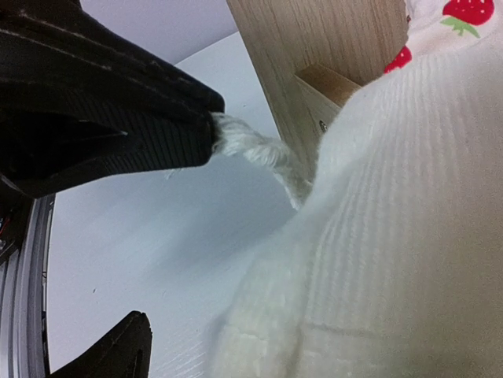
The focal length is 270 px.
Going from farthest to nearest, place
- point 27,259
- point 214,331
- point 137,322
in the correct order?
point 27,259 > point 214,331 > point 137,322

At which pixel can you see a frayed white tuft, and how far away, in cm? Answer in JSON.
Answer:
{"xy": [247, 142], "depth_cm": 6.2}

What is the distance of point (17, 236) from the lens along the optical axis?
0.257 meters

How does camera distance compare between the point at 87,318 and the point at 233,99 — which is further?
the point at 233,99

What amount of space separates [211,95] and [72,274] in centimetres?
22.7

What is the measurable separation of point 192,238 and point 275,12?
0.146 meters

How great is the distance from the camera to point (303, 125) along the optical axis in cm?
14.2

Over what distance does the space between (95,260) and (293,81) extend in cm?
20.3

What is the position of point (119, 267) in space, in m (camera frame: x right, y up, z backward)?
(-0.096, -0.059, -0.186)

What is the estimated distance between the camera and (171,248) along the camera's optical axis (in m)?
0.181

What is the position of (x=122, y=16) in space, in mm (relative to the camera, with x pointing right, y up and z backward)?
(-229, 321, -397)

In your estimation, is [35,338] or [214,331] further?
[35,338]

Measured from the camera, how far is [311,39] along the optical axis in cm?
11.1

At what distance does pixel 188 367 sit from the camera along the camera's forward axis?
121mm

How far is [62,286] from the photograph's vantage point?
0.194m

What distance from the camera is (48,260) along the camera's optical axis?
0.741 feet

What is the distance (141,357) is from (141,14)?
53.7 centimetres

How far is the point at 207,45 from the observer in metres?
0.516
